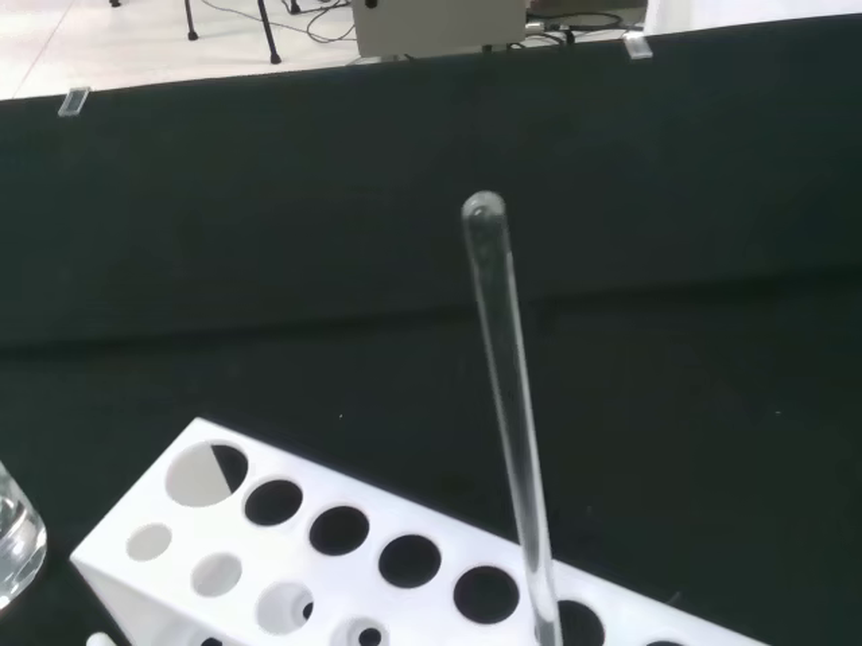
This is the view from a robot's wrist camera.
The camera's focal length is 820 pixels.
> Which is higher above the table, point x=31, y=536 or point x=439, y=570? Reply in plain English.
Of point x=31, y=536 and point x=439, y=570, point x=439, y=570 is higher.
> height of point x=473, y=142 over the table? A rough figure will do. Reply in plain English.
Relative to the table, the height of point x=473, y=142 is 0 cm.
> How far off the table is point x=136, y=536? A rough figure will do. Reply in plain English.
Point x=136, y=536 is 8 cm above the table.
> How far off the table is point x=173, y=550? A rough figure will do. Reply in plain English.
Point x=173, y=550 is 9 cm above the table.
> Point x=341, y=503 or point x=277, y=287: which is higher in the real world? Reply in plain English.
Of point x=341, y=503 and point x=277, y=287, point x=341, y=503 is higher.
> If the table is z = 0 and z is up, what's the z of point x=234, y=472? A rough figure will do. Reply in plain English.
Measured up from the table, point x=234, y=472 is at 7 cm.
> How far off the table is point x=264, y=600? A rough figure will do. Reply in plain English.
Relative to the table, the height of point x=264, y=600 is 9 cm.
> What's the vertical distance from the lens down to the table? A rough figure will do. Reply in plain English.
The camera is 33 cm above the table.
